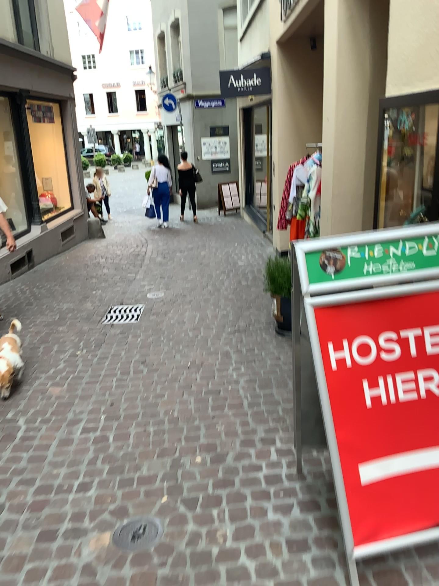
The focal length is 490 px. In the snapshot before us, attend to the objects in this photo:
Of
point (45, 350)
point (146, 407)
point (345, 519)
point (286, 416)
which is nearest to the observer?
point (345, 519)

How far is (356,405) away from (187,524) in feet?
2.88

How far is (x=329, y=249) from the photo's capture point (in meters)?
1.73

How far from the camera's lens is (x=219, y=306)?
4895 millimetres

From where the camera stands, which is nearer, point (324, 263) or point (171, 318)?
point (324, 263)

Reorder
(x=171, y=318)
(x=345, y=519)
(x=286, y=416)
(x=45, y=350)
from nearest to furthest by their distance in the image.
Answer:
1. (x=345, y=519)
2. (x=286, y=416)
3. (x=45, y=350)
4. (x=171, y=318)

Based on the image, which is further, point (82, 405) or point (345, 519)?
point (82, 405)

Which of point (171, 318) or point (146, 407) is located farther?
point (171, 318)

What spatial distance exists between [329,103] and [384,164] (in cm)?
127

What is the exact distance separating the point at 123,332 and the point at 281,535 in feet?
9.00

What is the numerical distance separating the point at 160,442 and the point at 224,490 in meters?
0.55

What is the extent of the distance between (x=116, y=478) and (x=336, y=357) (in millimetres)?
1290

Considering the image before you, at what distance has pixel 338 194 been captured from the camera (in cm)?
369

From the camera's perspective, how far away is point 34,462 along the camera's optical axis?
2.53 metres

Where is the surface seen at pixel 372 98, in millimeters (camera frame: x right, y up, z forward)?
(858, 1046, 2703)

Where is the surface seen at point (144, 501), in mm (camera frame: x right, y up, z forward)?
(-334, -961, 2176)

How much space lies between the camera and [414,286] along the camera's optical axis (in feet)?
5.73

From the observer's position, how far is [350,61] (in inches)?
136

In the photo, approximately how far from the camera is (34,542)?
1979 mm

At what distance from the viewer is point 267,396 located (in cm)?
304

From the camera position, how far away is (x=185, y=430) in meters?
2.71

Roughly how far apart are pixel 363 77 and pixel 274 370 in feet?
6.99

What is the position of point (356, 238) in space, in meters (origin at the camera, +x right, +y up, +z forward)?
(0.49, 0.17, 1.74)
